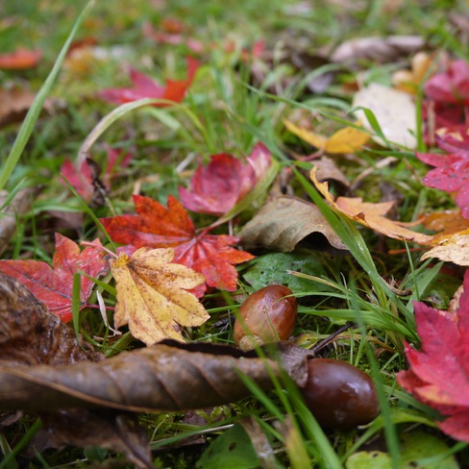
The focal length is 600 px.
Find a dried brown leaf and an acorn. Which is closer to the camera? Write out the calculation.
Dried brown leaf: at (288, 227), depth: about 19.9 cm
Acorn: at (339, 394), depth: about 15.7 cm
Compare the depths: 15.7 < 19.9
Closer: acorn
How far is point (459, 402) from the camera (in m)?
0.144
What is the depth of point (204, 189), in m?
0.233
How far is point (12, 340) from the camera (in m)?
0.158
